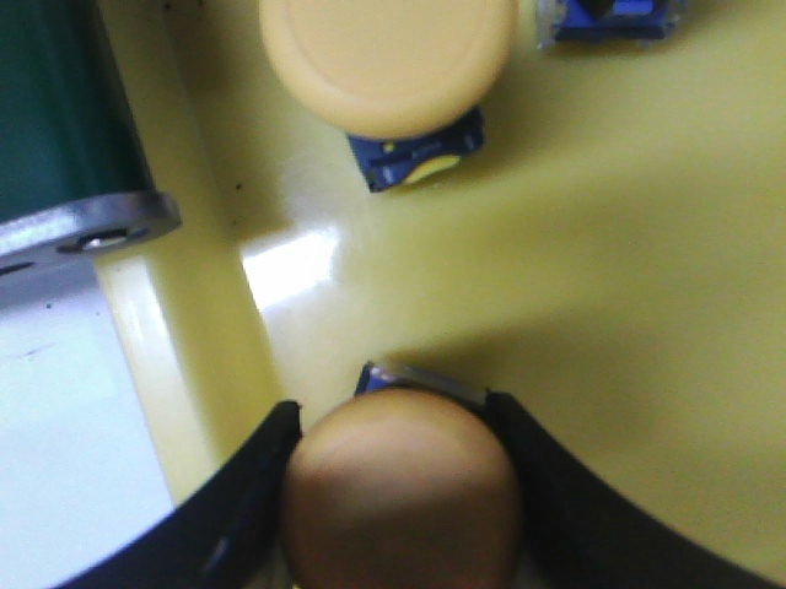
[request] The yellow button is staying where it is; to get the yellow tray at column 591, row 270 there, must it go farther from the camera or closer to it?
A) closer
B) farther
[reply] A
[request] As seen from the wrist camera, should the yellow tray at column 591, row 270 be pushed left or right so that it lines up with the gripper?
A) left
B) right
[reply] A
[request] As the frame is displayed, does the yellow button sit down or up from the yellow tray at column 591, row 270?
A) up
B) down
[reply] A
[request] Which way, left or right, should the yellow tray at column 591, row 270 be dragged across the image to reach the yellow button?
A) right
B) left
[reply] B
